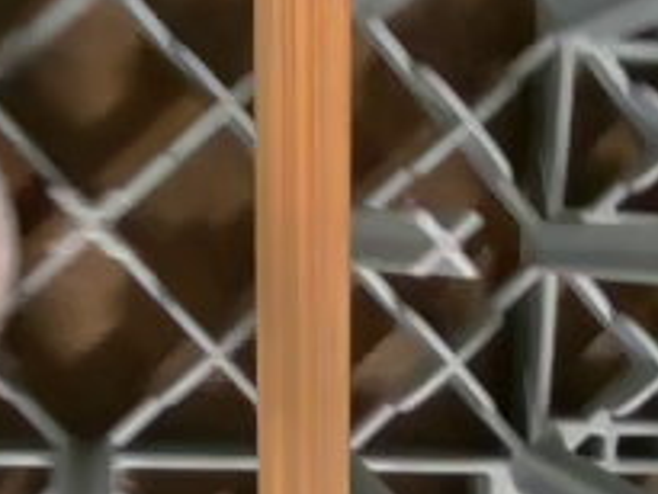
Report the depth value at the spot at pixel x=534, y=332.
24.5 cm
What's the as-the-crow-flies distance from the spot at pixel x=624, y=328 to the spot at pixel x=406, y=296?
5.2 cm
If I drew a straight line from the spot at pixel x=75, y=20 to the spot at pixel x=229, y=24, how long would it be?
3.4 cm
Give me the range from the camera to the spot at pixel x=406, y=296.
24.1 cm
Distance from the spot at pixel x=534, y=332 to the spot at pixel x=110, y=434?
10.0 cm
